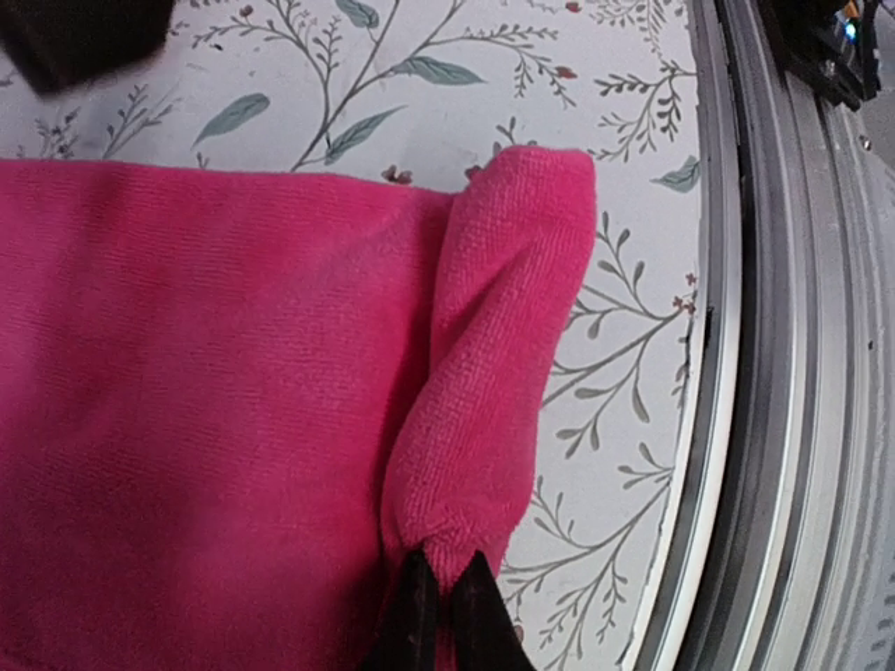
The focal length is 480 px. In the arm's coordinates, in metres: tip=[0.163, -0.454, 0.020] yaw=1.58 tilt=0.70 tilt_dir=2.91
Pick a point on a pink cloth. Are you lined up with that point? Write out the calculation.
Pink cloth: pixel (271, 378)
Where the gripper would land if lowered vertically: (444, 570)
Offset right in the image ≈ -0.038 m
Offset up in the image ≈ 0.040 m
Image right, in the arm's axes = (cos(yaw), sin(yaw)) = (cos(1.58), sin(1.58)) = (-0.009, 1.000)
Image up, in the arm's axes = (-sin(yaw), cos(yaw)) = (-1.000, -0.009)
Move = offset right × image right + offset up × image up = -0.038 × (-0.009, 1.000) + 0.040 × (-1.000, -0.009) = (-0.040, -0.038) m
Target = tip + move = (0.163, -0.454) + (-0.040, -0.038) = (0.123, -0.492) m
Distance to move = √((-0.040)² + (-0.038)²) = 0.055 m
Lined up (within 0.02 m)? 0.055 ≥ 0.02, so no
